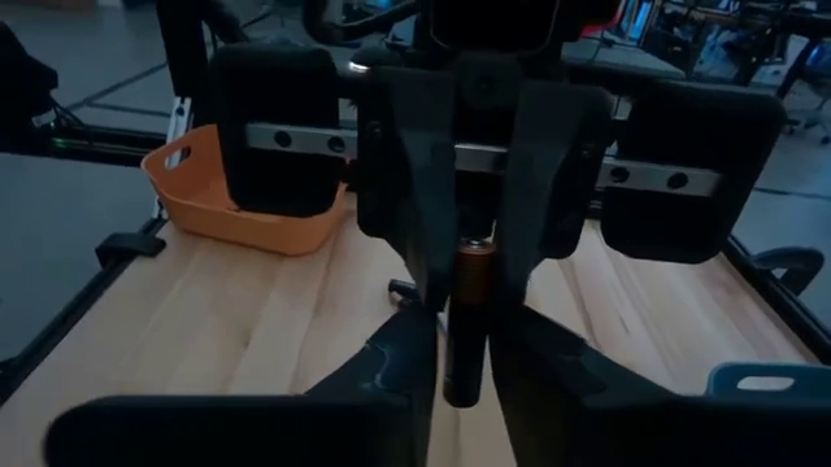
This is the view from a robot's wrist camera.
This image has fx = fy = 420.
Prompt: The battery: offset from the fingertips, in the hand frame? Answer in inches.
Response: right by 0.0 in, up by 0.2 in, back by 0.4 in

